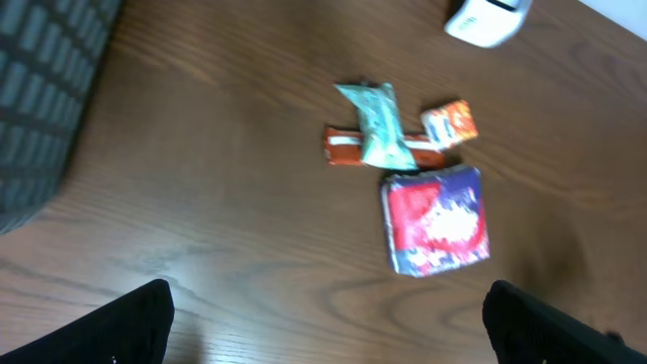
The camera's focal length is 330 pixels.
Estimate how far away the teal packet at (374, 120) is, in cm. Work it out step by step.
Physical size ≈ 10.5 cm
Edges: (364, 86), (389, 168)
Apparent size = sqrt((389 - 364)^2 + (168 - 86)^2) = 86 px
Distance from the camera = focal length * physical size / apparent size = 330 * 10.5 / 86 = 40.3 cm
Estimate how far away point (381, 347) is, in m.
0.449
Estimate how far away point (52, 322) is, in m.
0.333
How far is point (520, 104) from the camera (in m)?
0.529
